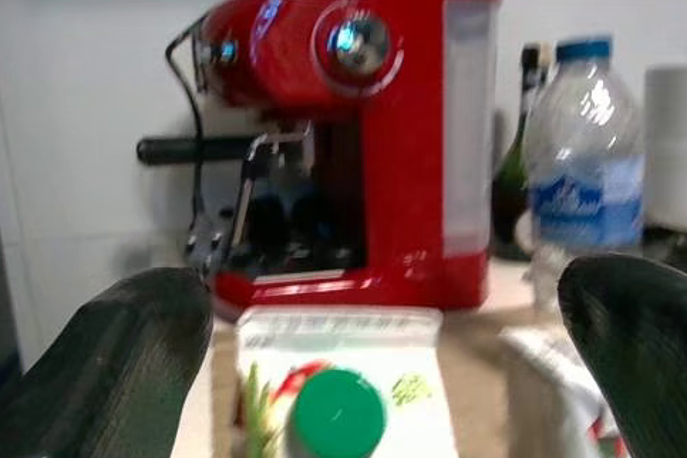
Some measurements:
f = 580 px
### How much is the width of the green cap, in mm? Digits only.
29

### How far into the scene is the green cap, counting from the camera, in mm? Digits only.
179

